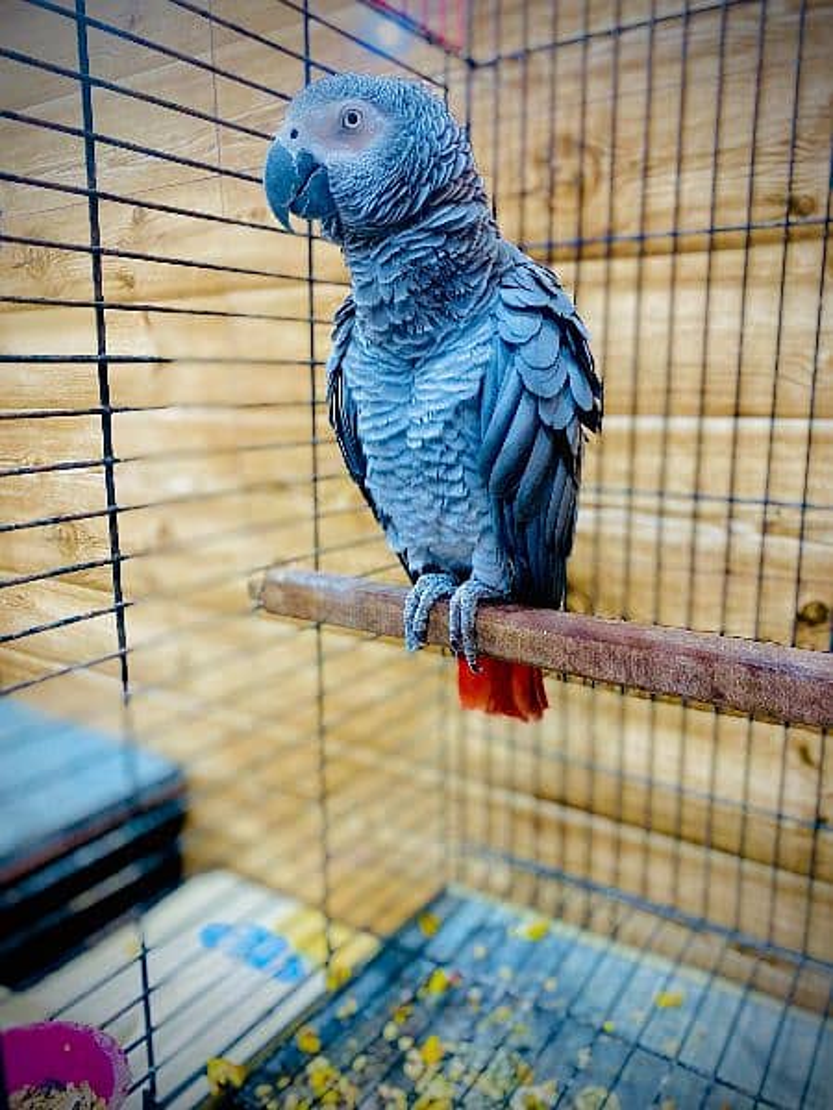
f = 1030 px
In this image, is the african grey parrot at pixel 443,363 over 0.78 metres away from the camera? no
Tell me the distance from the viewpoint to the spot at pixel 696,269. approx. 0.543 metres
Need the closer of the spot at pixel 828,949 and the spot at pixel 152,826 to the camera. the spot at pixel 828,949
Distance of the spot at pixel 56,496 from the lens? approx. 0.389 metres
